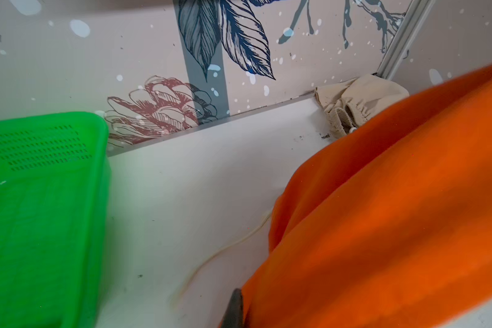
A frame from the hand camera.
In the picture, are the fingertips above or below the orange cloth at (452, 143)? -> below
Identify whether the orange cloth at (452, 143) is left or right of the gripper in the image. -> right
